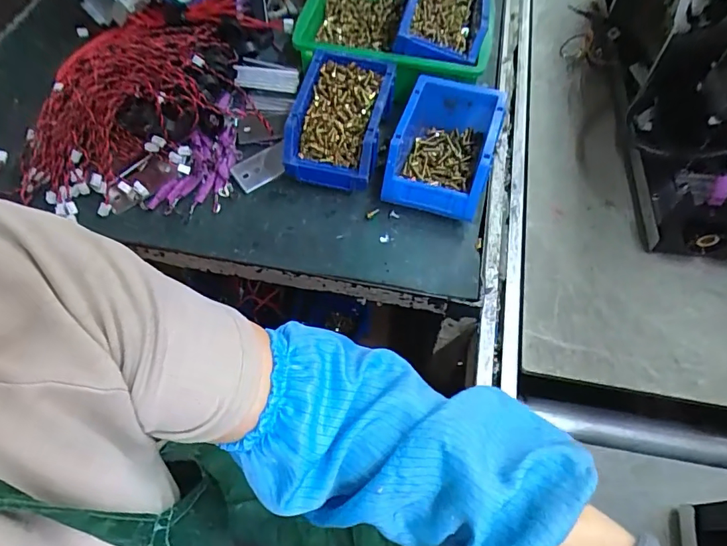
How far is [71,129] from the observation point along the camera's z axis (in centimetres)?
52.5

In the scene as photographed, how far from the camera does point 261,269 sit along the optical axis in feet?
1.693

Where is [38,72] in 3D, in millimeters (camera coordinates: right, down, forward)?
(-468, -288, 672)

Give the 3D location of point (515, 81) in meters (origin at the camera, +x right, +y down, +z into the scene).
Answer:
(0.239, -0.302, 0.737)

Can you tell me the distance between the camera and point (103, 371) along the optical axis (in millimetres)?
196

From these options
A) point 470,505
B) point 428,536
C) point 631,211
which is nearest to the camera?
point 470,505

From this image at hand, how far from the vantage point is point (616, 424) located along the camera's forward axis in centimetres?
46.6

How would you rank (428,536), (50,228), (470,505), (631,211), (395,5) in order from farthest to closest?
(395,5) → (631,211) → (428,536) → (470,505) → (50,228)

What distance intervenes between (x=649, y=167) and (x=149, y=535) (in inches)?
25.11

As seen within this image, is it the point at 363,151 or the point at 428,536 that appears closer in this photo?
the point at 428,536

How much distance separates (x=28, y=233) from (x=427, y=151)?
1.500ft

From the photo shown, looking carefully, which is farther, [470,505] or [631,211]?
[631,211]

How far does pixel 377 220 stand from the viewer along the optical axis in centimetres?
54.6

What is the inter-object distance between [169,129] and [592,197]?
51.7 centimetres

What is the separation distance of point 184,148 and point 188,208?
7.7 cm

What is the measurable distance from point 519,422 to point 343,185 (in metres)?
0.337

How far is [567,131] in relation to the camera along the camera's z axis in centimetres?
65.1

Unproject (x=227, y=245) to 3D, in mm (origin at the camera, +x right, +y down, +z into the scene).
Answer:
(-156, -31, 533)

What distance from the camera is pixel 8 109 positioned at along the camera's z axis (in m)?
0.644

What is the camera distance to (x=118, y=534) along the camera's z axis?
0.204 m

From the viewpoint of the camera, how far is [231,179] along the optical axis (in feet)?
1.841

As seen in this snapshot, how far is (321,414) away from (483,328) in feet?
0.855

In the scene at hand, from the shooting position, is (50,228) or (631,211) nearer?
(50,228)
